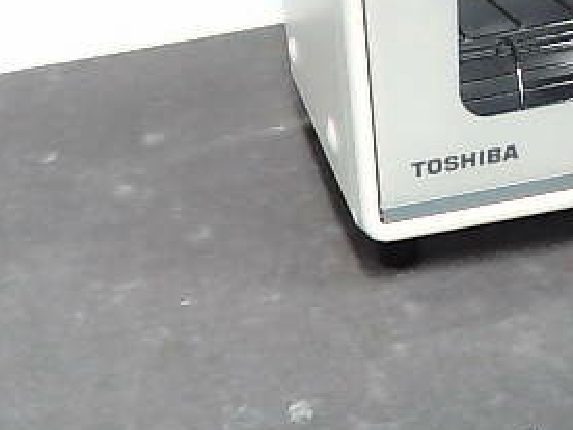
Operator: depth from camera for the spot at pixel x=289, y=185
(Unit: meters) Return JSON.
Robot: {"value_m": 0.498}
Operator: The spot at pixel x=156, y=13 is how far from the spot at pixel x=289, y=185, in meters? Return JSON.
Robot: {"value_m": 0.294}
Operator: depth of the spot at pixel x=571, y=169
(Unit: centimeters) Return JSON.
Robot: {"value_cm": 38.0}
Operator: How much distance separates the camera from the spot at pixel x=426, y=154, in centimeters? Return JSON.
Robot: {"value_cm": 37.0}
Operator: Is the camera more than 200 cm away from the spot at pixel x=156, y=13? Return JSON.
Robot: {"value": false}
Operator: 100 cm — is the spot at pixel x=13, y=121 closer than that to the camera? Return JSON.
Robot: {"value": true}
